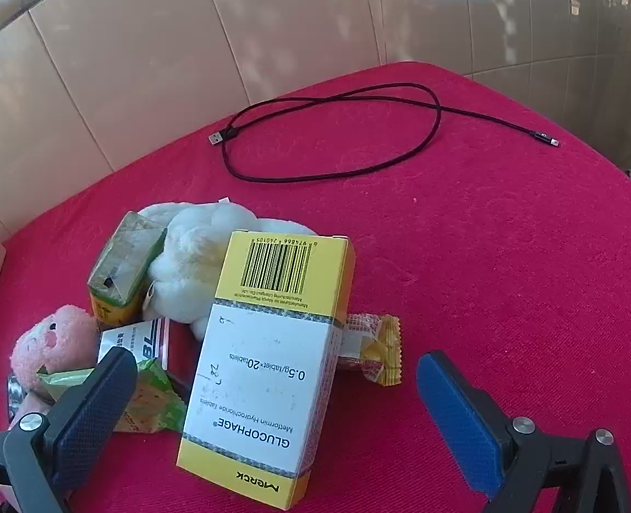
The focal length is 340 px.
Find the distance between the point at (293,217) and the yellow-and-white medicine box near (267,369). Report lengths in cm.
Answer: 13.5 centimetres
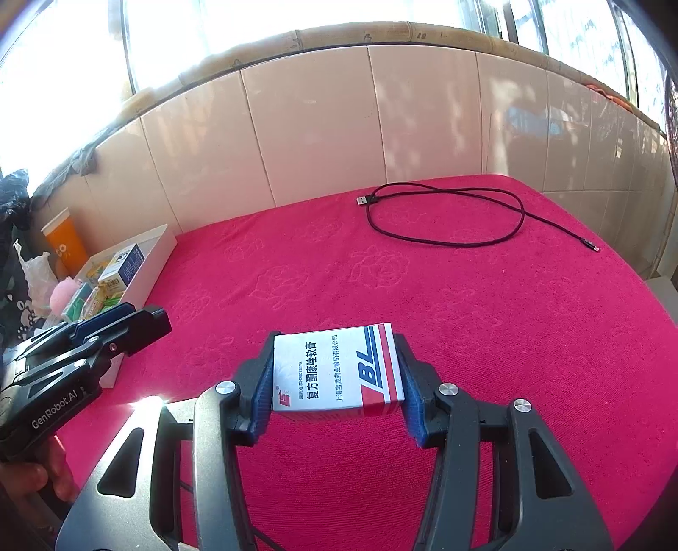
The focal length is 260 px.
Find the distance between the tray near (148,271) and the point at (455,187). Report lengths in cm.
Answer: 49.2 centimetres
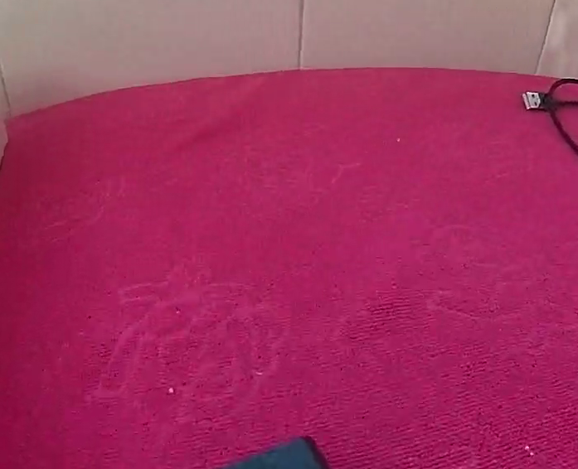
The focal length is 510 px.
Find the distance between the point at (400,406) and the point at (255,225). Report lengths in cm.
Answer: 9.7 centimetres
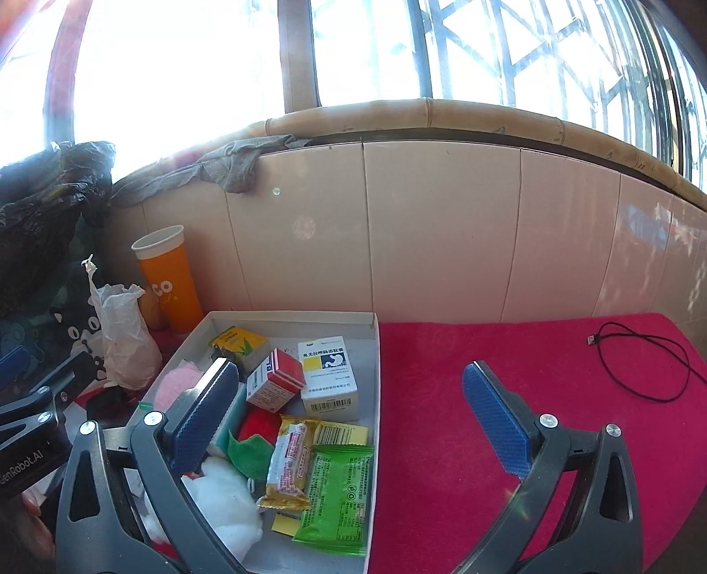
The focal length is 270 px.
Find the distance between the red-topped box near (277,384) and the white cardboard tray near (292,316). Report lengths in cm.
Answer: 15.4 centimetres
